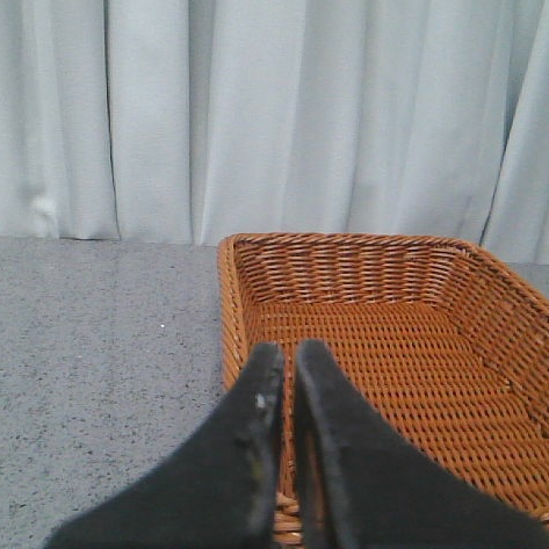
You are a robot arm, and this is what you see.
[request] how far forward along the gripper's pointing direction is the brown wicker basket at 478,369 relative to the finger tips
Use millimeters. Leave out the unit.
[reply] 271
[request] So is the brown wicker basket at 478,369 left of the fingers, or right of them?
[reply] right
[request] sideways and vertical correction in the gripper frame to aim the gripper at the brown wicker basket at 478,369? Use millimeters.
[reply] right by 147 / down by 164
